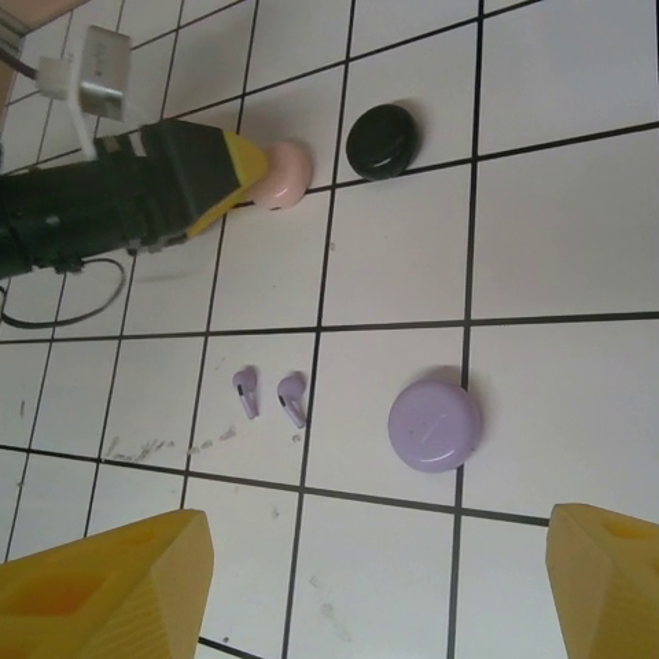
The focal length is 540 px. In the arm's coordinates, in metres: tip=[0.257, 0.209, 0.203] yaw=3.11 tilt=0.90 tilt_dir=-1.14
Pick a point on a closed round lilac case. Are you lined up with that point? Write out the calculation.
Closed round lilac case: pixel (434, 426)
Spot straight below the gripper: (580, 516)
Error right in the picture ≈ -0.061 m
Error up in the picture ≈ 0.045 m
Picture right, in the arm's axes = (cos(yaw), sin(yaw)) = (cos(3.11), sin(3.11)) = (-1.000, 0.032)
Picture up, in the arm's axes = (-sin(yaw), cos(yaw)) = (-0.032, -1.000)
Move = error right × picture right + error up × picture up = -0.061 × (-1.000, 0.032) + 0.045 × (-0.032, -1.000) = (0.060, -0.047) m
Goal = tip + move = (0.257, 0.209) + (0.060, -0.047) = (0.317, 0.162) m
Distance to move = √(0.060² + (-0.047)²) = 0.076 m
Lined up (within 0.02 m)? 0.076 ≥ 0.02, so no
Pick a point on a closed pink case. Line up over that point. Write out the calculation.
Closed pink case: pixel (284, 175)
Spot straight below the gripper: (580, 516)
Error right in the picture ≈ -0.158 m
Error up in the picture ≈ 0.222 m
Picture right, in the arm's axes = (cos(yaw), sin(yaw)) = (cos(3.11), sin(3.11)) = (-1.000, 0.032)
Picture up, in the arm's axes = (-sin(yaw), cos(yaw)) = (-0.032, -1.000)
Move = error right × picture right + error up × picture up = -0.158 × (-1.000, 0.032) + 0.222 × (-0.032, -1.000) = (0.151, -0.227) m
Goal = tip + move = (0.257, 0.209) + (0.151, -0.227) = (0.408, -0.018) m
Distance to move = √(0.151² + (-0.227)²) = 0.273 m
Lined up to begin with (within 0.02 m)? 0.273 ≥ 0.02, so no
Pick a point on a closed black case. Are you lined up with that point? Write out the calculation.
Closed black case: pixel (382, 140)
Spot straight below the gripper: (580, 516)
Error right in the picture ≈ -0.083 m
Error up in the picture ≈ 0.220 m
Picture right, in the arm's axes = (cos(yaw), sin(yaw)) = (cos(3.11), sin(3.11)) = (-1.000, 0.032)
Picture up, in the arm's axes = (-sin(yaw), cos(yaw)) = (-0.032, -1.000)
Move = error right × picture right + error up × picture up = -0.083 × (-1.000, 0.032) + 0.220 × (-0.032, -1.000) = (0.076, -0.223) m
Goal = tip + move = (0.257, 0.209) + (0.076, -0.223) = (0.333, -0.014) m
Distance to move = √(0.076² + (-0.223)²) = 0.236 m
Lined up (within 0.02 m)? 0.236 ≥ 0.02, so no
